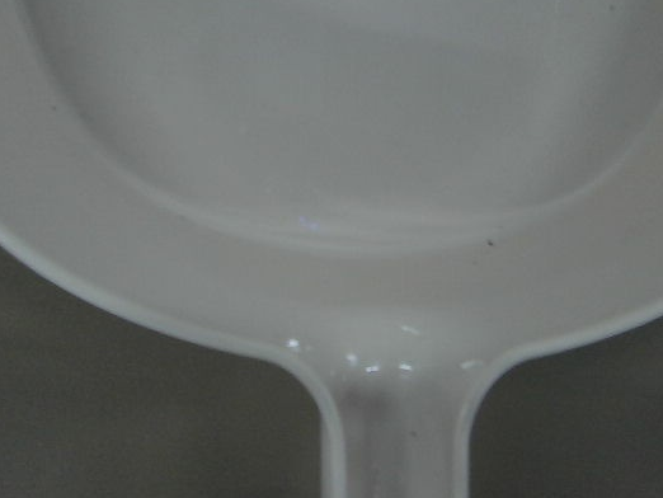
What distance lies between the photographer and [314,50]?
0.173 meters

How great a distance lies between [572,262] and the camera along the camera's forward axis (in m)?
0.152

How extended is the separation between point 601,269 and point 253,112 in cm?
10.4

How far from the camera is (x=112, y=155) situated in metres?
0.161

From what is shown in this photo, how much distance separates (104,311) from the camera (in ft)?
0.603

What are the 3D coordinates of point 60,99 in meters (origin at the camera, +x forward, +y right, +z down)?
(0.157, -0.072, -0.040)

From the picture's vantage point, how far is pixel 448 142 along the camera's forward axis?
18.1 cm

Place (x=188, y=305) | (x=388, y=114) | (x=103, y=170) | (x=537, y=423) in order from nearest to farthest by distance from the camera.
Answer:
(x=188, y=305) → (x=103, y=170) → (x=388, y=114) → (x=537, y=423)

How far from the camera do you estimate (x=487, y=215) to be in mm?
178

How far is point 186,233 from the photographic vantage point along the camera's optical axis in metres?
0.156

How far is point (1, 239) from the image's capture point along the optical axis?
12.0 centimetres

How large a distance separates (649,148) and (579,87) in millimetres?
28

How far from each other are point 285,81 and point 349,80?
0.019 metres

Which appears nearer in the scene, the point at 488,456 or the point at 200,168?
the point at 200,168

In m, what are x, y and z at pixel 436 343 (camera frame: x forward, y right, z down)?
(0.139, 0.025, 0.022)

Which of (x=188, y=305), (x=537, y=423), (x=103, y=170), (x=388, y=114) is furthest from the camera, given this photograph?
(x=537, y=423)

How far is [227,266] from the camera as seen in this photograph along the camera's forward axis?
15.0 cm

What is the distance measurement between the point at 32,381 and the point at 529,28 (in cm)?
18.7

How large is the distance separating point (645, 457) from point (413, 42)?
164 mm

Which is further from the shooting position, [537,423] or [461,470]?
[537,423]

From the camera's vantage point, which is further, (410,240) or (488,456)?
(488,456)

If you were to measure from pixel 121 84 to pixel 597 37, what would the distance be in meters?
0.142

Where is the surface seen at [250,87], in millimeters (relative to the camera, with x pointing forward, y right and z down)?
(173, -24, -47)
